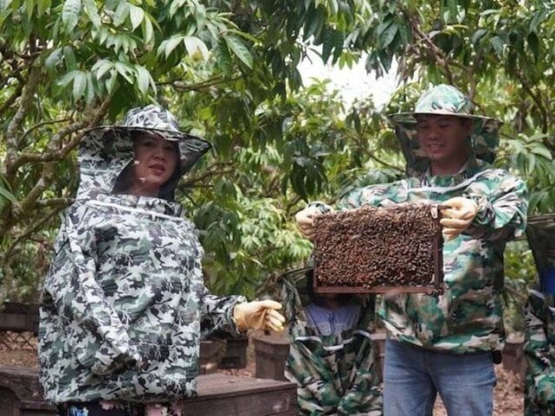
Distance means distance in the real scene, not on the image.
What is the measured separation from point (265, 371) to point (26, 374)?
116 inches

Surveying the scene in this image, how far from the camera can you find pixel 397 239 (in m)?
3.15

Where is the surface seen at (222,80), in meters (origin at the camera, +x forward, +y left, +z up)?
(4.96, 0.31, 0.72)

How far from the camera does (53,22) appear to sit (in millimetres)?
3553

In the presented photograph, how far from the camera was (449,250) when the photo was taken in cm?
329

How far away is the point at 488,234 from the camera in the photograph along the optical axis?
120 inches

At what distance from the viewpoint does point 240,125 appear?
536 cm

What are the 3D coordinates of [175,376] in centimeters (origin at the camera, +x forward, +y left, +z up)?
(307, 36, -59)

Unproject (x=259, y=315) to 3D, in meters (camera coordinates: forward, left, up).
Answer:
(3.28, 0.07, -0.40)

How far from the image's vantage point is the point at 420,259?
3.05m

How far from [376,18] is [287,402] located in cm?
217

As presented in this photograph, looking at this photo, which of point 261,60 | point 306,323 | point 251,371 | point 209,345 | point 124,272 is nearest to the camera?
point 124,272

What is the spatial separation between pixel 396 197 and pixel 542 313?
820 mm

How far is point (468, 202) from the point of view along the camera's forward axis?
292 cm

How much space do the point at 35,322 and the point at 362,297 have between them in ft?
19.6

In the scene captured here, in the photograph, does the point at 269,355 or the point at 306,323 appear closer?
the point at 306,323

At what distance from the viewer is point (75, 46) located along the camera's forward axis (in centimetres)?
375

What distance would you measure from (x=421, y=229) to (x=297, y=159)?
241 centimetres

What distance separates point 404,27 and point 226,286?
2429 millimetres

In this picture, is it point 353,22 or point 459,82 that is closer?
point 353,22

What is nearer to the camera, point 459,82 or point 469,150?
point 469,150

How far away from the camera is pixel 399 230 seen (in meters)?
3.15

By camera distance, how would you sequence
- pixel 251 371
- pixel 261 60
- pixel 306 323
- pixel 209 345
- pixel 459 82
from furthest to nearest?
pixel 251 371
pixel 209 345
pixel 459 82
pixel 261 60
pixel 306 323
